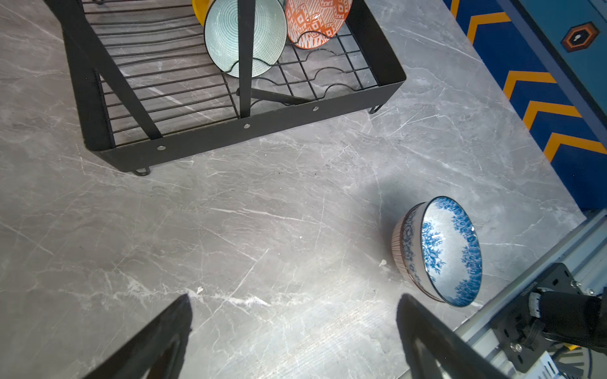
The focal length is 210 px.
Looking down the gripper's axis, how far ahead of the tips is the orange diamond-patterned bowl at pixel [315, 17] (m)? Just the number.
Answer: 0.399
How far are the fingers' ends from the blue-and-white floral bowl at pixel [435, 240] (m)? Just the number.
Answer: 0.292
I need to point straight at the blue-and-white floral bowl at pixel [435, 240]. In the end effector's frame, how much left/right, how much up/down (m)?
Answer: right 0.203, down 0.115
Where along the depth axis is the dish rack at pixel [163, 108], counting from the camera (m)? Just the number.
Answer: 0.301
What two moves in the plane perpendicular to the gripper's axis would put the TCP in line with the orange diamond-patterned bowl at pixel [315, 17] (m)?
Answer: right 0.039, up 0.167
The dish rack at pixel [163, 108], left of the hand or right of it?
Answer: left
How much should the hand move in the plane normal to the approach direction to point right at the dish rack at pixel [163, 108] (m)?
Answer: left 0.184, up 0.044
